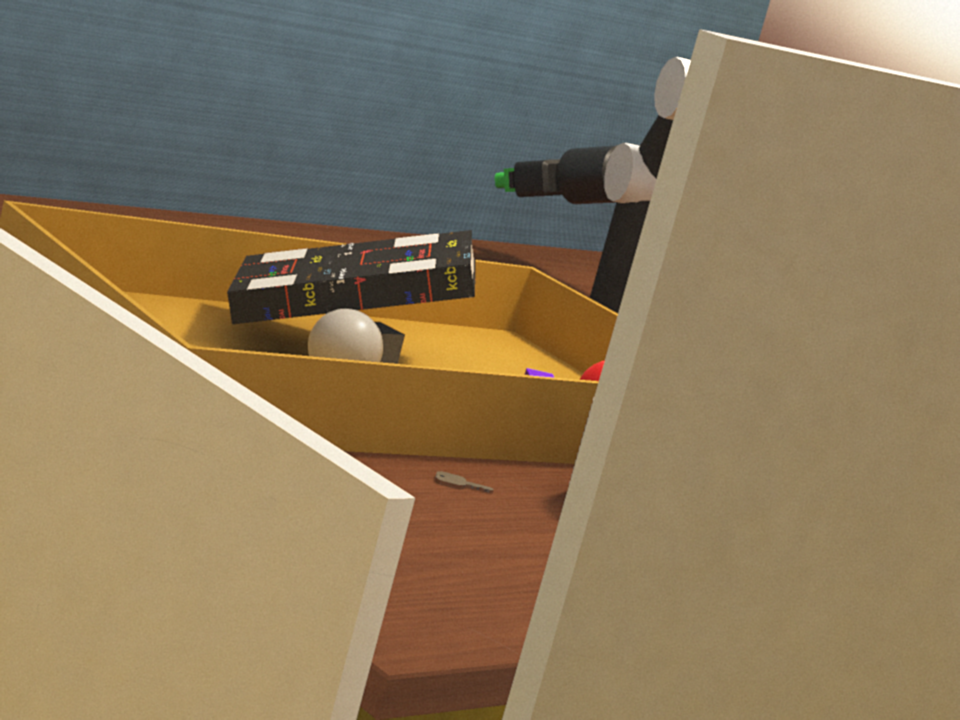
1. Tell me the distance from the camera to the ball at (346, 337). Use m. Roughly is fine. Leave out the unit.
1.8
2. Depth reading at the key at (458, 482), in m? Roughly is fine. Leave out the unit.
1.6
3. Camera distance of point (425, 441), in m? Roughly is fine. Leave out the unit.
1.7
